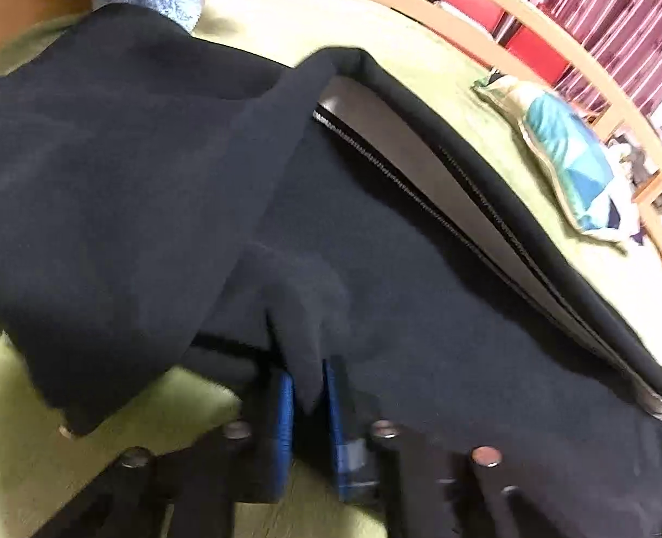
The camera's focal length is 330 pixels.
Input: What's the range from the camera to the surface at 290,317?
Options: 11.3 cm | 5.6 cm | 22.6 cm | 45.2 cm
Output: 11.3 cm
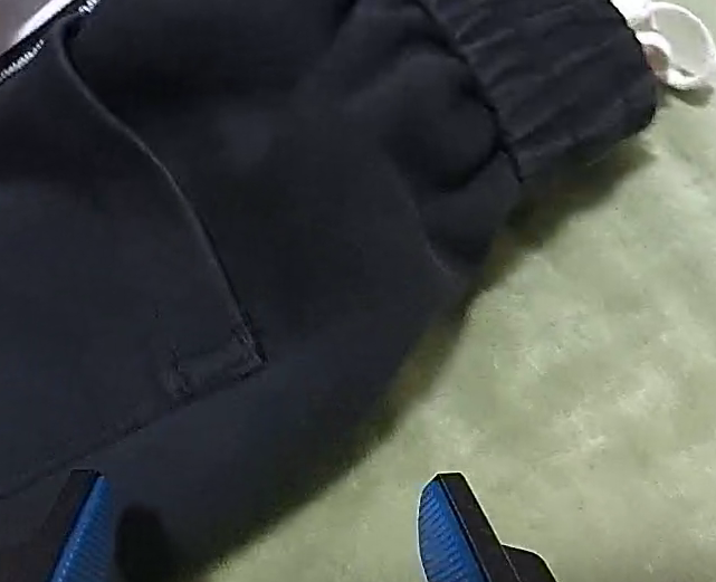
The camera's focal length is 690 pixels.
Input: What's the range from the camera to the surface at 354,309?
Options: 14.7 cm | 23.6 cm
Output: 14.7 cm
